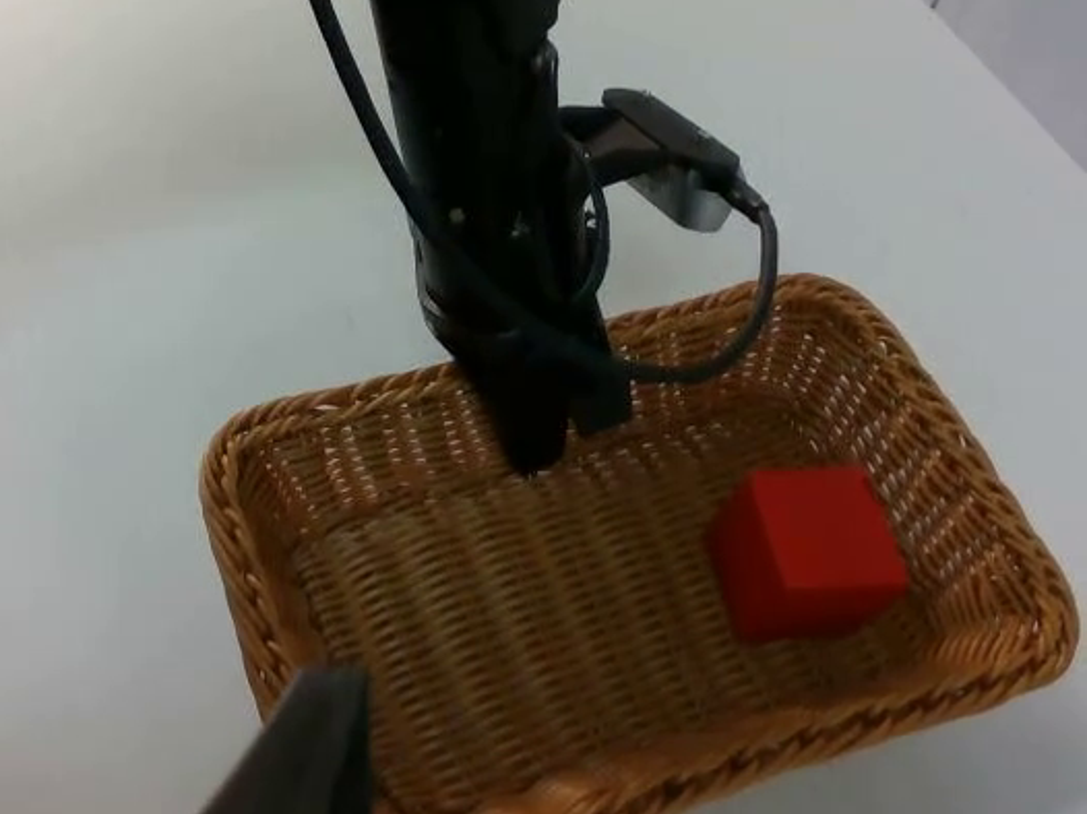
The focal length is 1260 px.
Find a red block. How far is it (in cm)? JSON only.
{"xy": [804, 552], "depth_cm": 46.3}
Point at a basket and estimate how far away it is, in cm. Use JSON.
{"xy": [571, 697], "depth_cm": 48.0}
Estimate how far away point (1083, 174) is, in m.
0.696
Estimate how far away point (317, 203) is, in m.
0.628
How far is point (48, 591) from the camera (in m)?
0.498
